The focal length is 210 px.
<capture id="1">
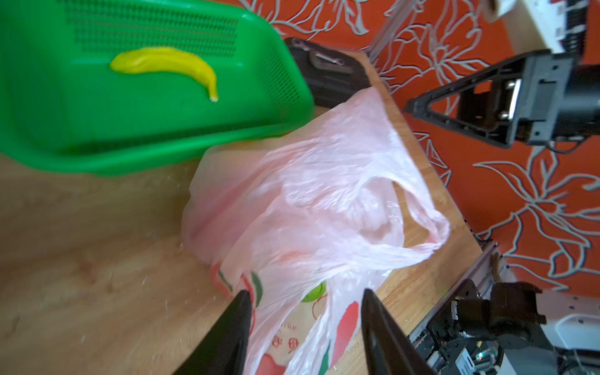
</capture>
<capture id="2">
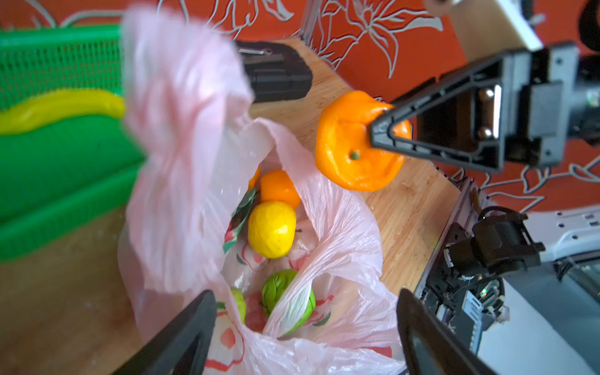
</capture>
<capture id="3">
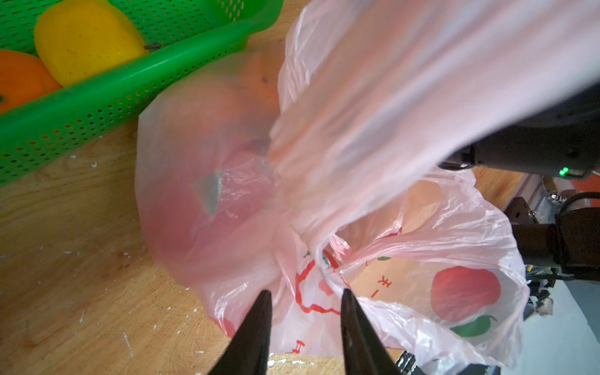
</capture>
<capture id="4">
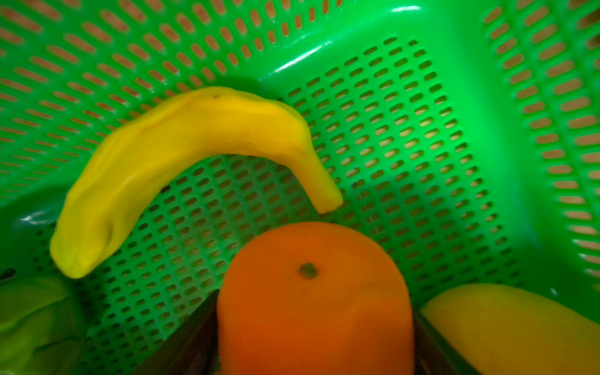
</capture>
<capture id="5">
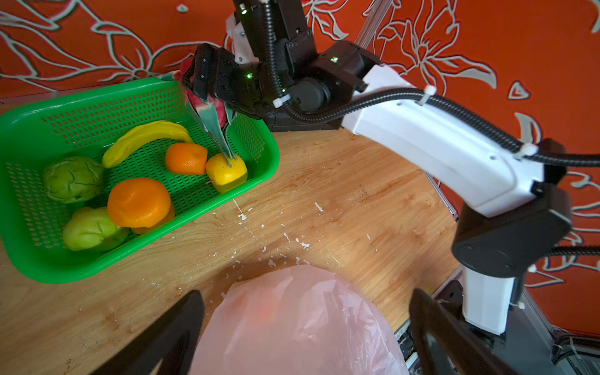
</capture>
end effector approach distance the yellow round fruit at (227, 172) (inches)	11.6
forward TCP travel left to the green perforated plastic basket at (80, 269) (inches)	5.1
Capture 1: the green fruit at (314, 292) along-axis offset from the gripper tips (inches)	1.8
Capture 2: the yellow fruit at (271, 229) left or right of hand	left
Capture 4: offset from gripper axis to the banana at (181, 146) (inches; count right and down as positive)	-2.1, -2.3
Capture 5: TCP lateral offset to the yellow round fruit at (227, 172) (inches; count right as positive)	-5.5
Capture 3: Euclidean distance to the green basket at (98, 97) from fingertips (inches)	6.7
